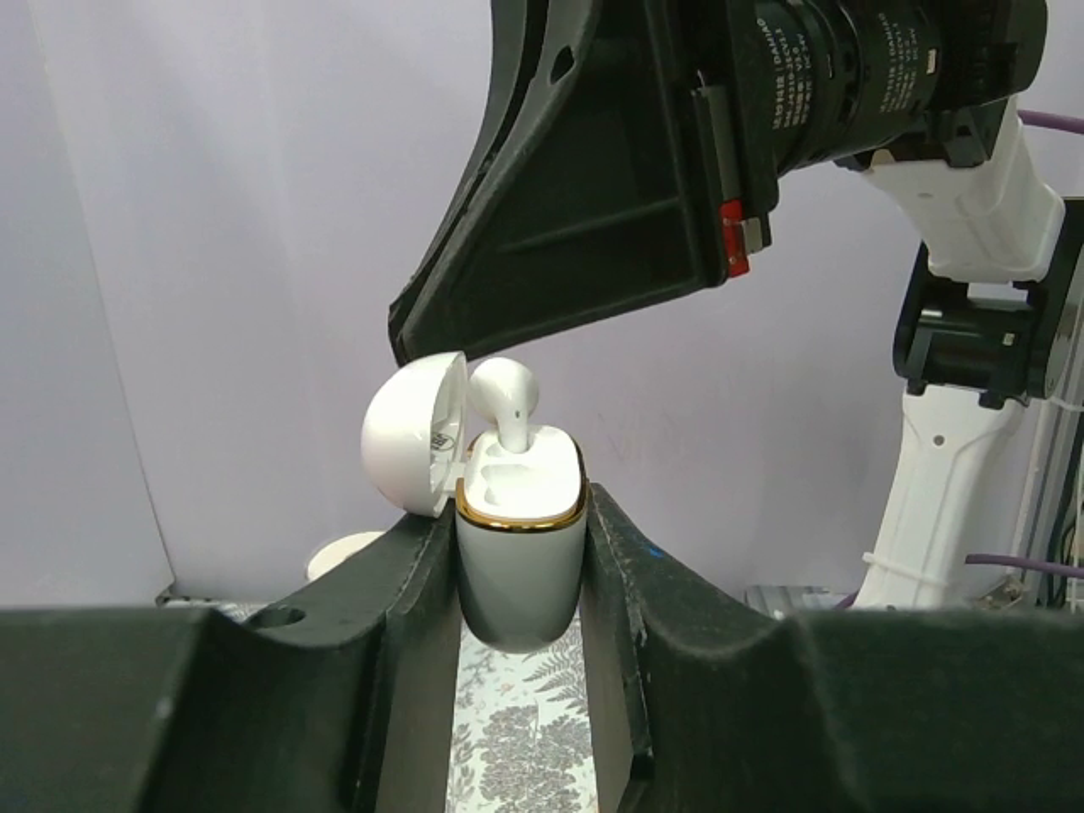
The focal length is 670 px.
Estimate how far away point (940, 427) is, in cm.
43.3
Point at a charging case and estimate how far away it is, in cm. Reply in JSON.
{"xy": [520, 503], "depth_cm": 10.9}
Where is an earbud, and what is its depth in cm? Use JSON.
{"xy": [502, 385], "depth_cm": 13.4}
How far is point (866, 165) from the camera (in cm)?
31.6
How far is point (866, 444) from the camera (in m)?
0.71
